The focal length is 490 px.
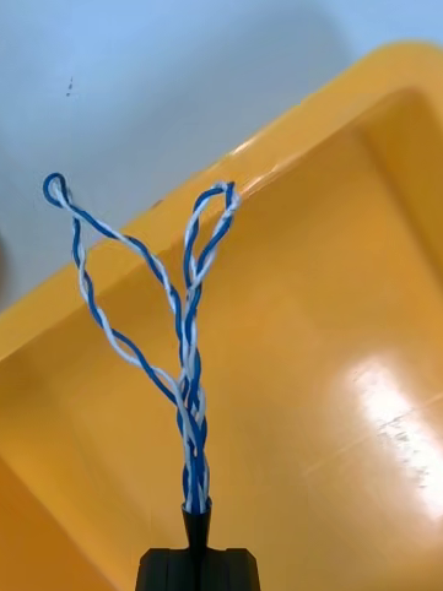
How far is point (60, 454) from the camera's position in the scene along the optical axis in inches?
10.98

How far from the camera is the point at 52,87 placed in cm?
24.4

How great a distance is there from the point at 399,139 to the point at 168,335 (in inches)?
5.93

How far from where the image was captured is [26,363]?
26.7 cm

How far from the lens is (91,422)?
0.28 metres

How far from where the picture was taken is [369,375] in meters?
0.28

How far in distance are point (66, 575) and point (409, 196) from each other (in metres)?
0.29

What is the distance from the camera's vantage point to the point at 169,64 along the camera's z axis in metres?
0.24

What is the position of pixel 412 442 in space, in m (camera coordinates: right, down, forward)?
(0.114, 0.088, 0.288)

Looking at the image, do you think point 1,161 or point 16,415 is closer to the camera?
point 1,161

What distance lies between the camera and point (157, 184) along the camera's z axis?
0.26 meters

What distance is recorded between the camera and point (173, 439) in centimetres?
27.9

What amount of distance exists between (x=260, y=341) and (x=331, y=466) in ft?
0.30

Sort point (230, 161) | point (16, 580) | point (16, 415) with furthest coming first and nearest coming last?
point (16, 415)
point (16, 580)
point (230, 161)

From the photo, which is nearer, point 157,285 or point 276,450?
point 157,285

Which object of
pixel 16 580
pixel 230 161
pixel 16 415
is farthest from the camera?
pixel 16 415

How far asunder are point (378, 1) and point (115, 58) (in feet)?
0.43

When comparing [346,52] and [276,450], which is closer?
[346,52]

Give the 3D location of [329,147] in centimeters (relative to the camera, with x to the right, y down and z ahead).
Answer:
(5.5, -7.5, 25.5)

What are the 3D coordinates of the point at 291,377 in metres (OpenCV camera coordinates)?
(0.040, 0.047, 0.275)

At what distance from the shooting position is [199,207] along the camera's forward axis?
188 millimetres

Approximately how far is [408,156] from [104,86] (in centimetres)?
15.1

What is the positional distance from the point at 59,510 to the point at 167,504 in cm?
6.7
